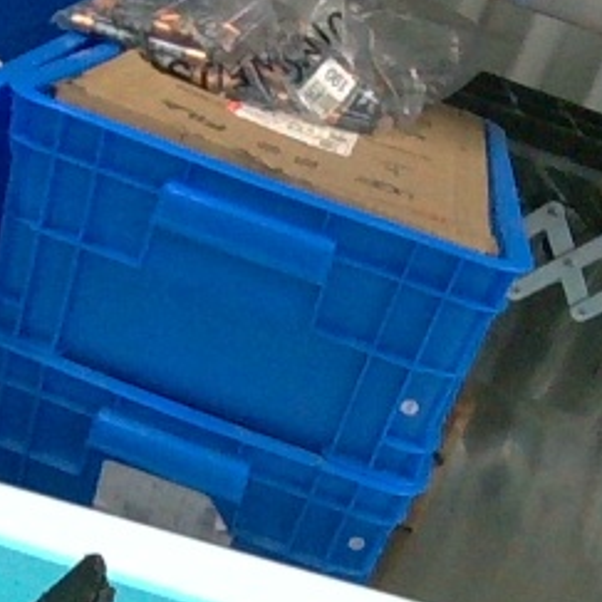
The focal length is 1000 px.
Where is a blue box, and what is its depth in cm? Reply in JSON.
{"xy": [313, 323], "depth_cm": 58.0}
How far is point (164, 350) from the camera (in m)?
0.605
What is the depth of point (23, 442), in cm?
64.7
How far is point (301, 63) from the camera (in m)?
0.752
